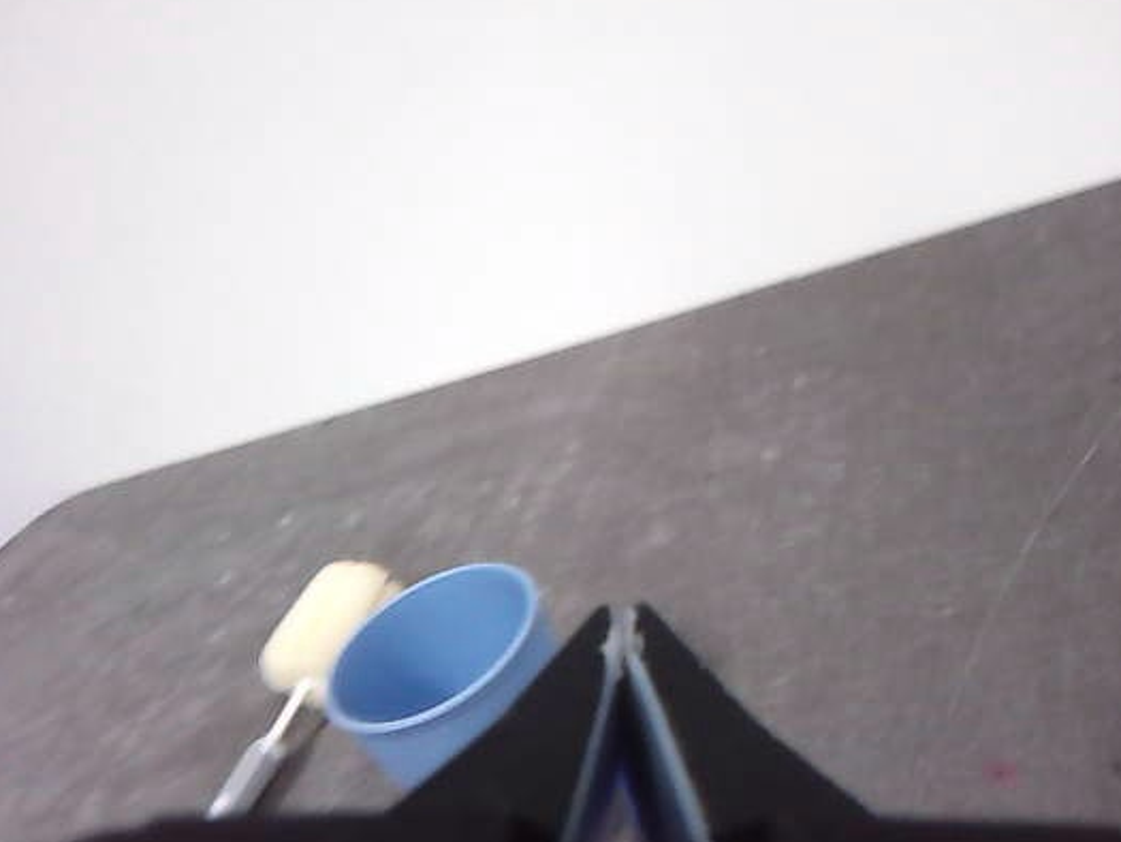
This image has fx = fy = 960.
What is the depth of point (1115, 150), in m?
0.69
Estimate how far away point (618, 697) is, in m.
0.11
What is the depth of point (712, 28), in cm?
69.5
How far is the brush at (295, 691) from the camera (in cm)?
53.2
